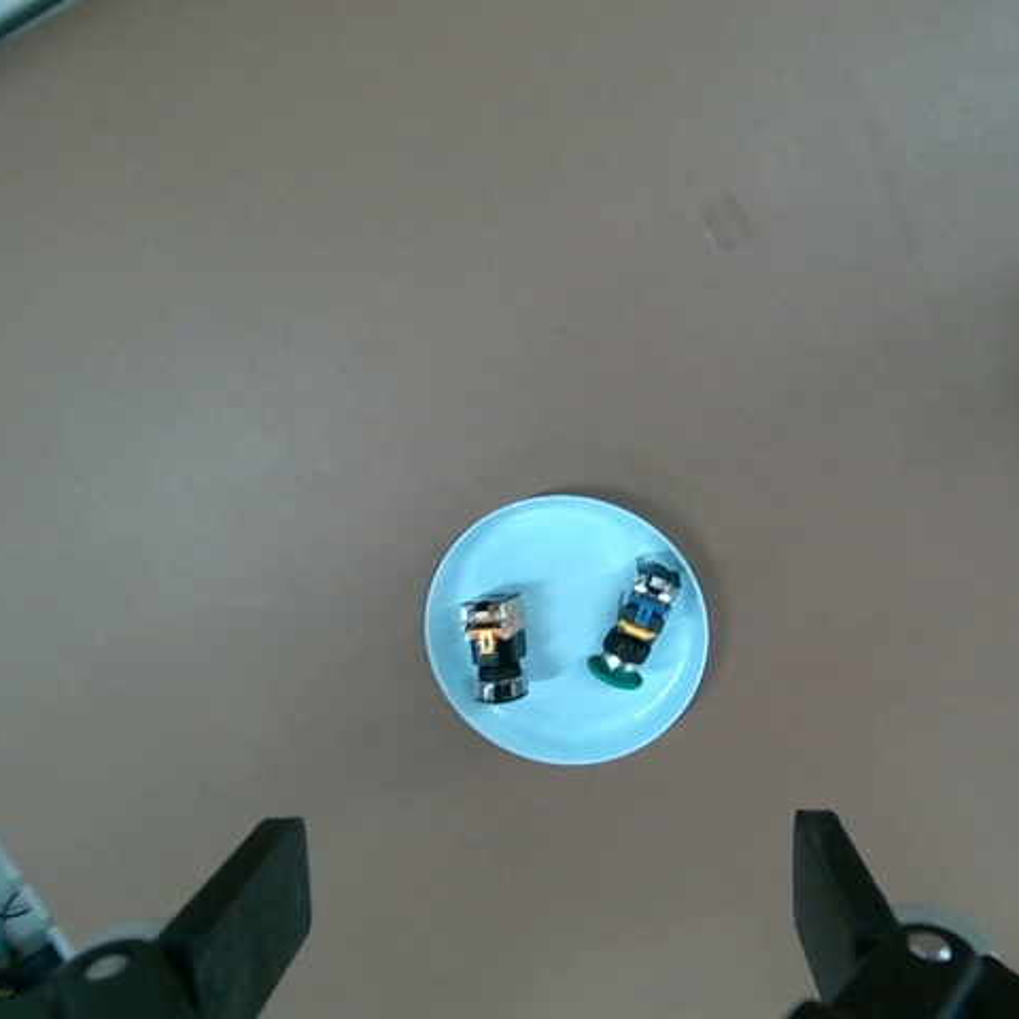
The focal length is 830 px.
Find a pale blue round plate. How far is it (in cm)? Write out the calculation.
Pixel: (565, 550)
Endpoints: (425, 629), (707, 629)
Size in the image = 707 - 425 = 282 px
Physical size ~ 18.6 cm
Depth = focal length * physical size / size in the image = 830 * 18.6 / 282 = 54.7 cm
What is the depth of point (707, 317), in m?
0.501
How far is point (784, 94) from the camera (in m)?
0.470
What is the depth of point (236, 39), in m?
0.490
